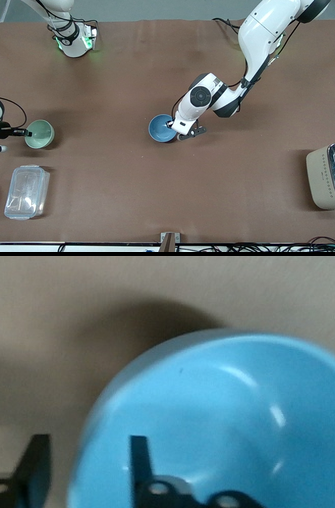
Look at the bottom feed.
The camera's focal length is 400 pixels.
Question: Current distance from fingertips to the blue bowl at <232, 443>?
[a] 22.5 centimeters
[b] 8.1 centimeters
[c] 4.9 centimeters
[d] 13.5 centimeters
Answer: b

